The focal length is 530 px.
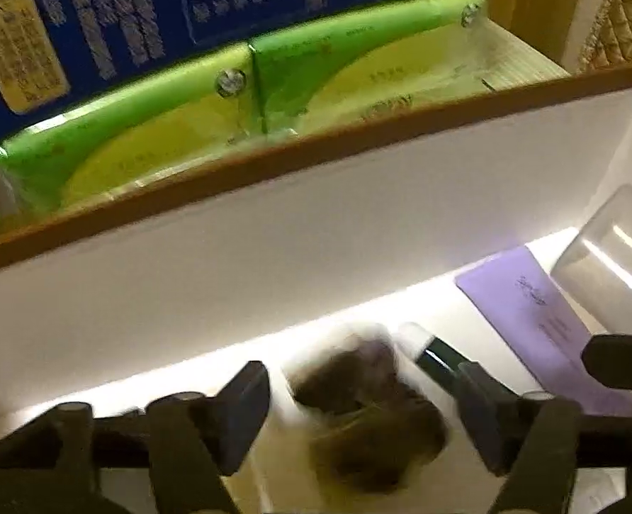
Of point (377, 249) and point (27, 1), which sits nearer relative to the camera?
point (27, 1)

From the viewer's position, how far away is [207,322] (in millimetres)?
221

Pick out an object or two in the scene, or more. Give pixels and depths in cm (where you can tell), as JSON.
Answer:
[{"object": "dark green tube", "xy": [436, 361], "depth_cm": 22.4}, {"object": "dark fabric-filled packet", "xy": [369, 425]}, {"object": "lilac card", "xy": [539, 325], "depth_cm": 23.3}, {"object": "white storage box", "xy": [234, 247], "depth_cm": 18.5}]

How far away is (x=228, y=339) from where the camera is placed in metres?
0.239

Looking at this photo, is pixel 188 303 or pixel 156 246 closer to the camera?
pixel 156 246

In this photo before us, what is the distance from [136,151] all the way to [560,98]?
185mm

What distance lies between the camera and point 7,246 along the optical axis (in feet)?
0.489

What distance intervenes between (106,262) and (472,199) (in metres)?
0.144

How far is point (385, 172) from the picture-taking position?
0.180m

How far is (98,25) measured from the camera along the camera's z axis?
0.185 meters

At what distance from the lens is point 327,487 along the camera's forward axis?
20.9cm

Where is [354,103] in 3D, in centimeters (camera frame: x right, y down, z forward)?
(1.9, -7.9, 26.5)

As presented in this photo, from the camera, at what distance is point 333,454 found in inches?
8.54

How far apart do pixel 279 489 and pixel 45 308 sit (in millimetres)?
120

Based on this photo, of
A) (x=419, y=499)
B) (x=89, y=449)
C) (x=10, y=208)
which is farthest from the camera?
(x=10, y=208)

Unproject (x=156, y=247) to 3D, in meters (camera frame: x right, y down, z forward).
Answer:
(-0.053, -0.003, 0.171)

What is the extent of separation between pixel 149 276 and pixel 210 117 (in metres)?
0.092

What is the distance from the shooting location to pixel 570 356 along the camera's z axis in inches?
8.68
